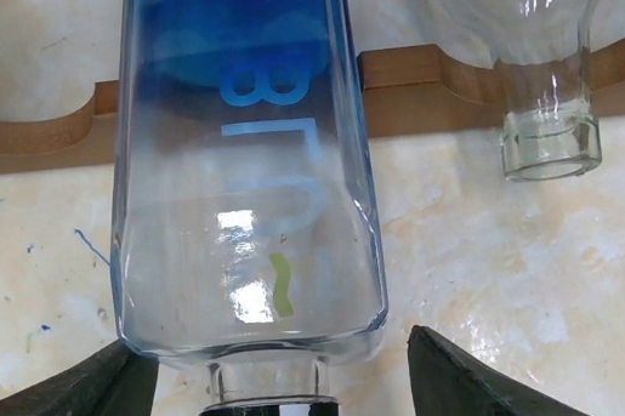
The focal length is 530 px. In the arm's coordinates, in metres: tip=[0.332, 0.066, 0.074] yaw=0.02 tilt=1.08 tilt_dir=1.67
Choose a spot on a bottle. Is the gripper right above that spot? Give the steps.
Bottle: pixel (249, 283)
Where the gripper would land: (283, 337)
Gap right in the picture: about -0.001 m
Gap up in the picture: about 0.009 m
Picture right, in the arm's axes = (cos(yaw), sin(yaw)) = (cos(0.02), sin(0.02)) = (1.000, 0.020)
Picture up, in the arm's axes = (-sin(yaw), cos(yaw)) = (-0.020, 1.000)
Move = gap right * picture right + gap up * picture up = -0.001 * (1.000, 0.020) + 0.009 * (-0.020, 1.000) = (-0.001, 0.009) m
New position = tip + move = (0.332, 0.066) + (-0.001, 0.009) = (0.331, 0.075) m
Length of the move = sqrt((-0.001)^2 + 0.009^2) = 0.009 m
Lined up (within 0.02 m)? 0.009 < 0.02, so yes
